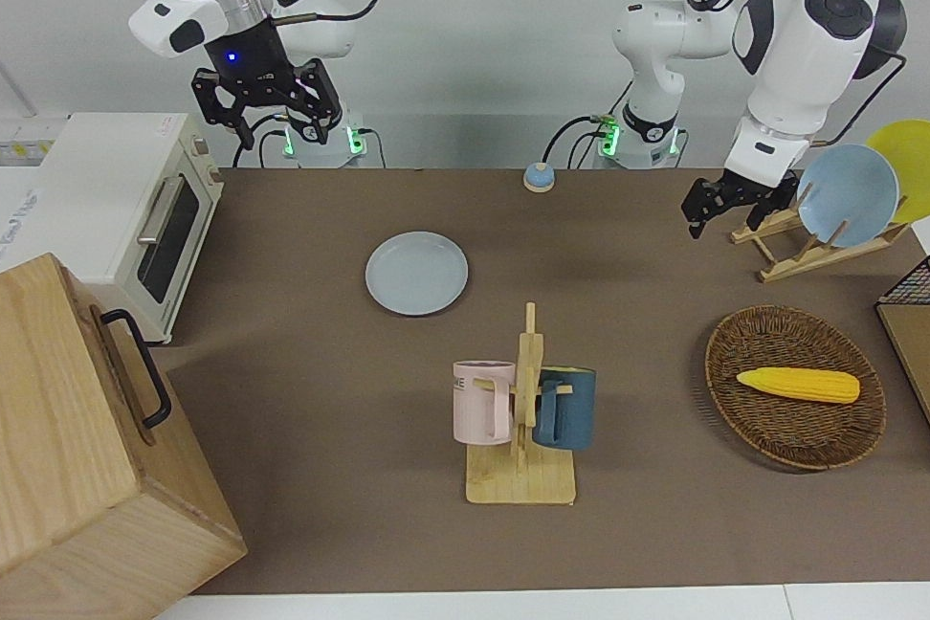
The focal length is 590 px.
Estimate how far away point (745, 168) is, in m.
0.674
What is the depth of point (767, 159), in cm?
66.9
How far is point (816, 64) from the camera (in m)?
0.602
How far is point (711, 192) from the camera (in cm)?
77.0
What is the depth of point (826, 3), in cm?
58.7
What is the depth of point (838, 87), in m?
0.624
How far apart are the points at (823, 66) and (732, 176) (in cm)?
17.9
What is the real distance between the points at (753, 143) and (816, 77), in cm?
9.4
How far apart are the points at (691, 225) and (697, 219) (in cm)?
2.2
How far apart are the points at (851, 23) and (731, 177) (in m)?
0.221
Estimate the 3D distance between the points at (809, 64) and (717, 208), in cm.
23.2
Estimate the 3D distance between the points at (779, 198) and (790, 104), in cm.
21.8
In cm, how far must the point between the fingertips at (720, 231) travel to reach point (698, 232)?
5.1
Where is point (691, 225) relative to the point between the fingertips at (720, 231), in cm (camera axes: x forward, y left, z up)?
-2.8, 5.3, 0.6
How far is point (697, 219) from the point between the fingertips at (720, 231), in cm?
7.2
